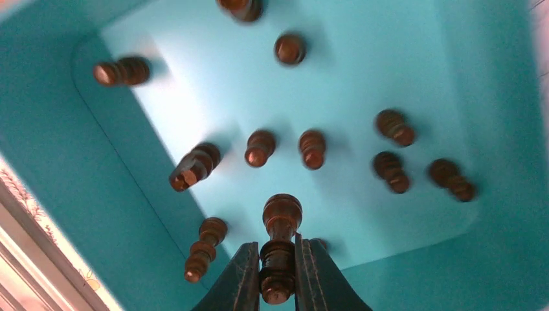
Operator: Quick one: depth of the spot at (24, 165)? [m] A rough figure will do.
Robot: 0.11 m.
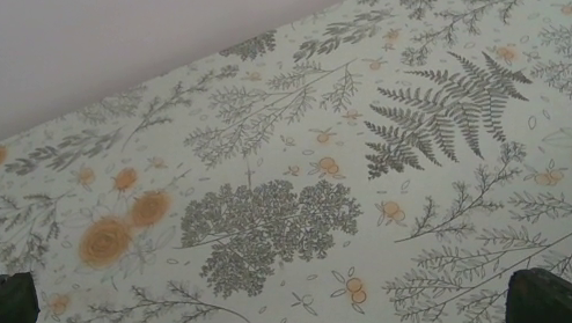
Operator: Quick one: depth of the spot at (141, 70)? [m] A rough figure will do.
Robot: 0.48 m.
